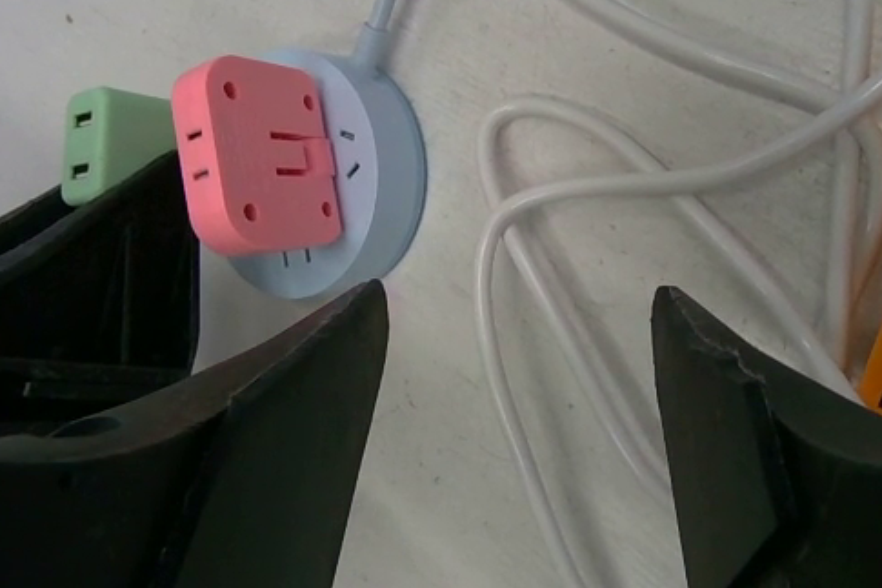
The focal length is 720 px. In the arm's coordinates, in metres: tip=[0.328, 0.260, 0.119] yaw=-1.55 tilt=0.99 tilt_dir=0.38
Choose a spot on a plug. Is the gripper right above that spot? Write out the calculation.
Plug: at (117, 130)
Where the gripper would land: (675, 276)
Gap right in the image ≈ -0.167 m
Gap up in the image ≈ 0.048 m
Image right, in the arm's axes = (cos(yaw), sin(yaw)) = (cos(-1.55), sin(-1.55)) = (0.021, -1.000)
Image up, in the arm's axes = (-sin(yaw), cos(yaw)) = (1.000, 0.021)
Move = gap right × image right + gap up × image up = -0.167 × (0.021, -1.000) + 0.048 × (1.000, 0.021) = (0.044, 0.168) m
New position = tip + move = (0.328, 0.260) + (0.044, 0.168) = (0.372, 0.428) m
Length of the move = √(0.044² + 0.168²) = 0.174 m
Lined up (within 0.02 m)? 0.174 ≥ 0.02, so no
